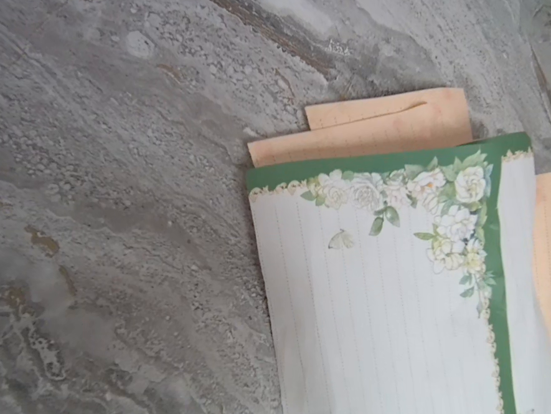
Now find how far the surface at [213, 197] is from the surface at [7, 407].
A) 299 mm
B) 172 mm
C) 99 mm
C) 99 mm
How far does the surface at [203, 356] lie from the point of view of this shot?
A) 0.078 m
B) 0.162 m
B) 0.162 m
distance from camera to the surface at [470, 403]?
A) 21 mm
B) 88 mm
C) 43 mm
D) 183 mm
D) 183 mm
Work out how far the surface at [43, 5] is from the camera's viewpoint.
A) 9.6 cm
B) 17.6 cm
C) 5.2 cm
B) 17.6 cm
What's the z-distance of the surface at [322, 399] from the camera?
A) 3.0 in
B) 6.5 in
B) 6.5 in
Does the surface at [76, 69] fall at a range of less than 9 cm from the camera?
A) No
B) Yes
A) No
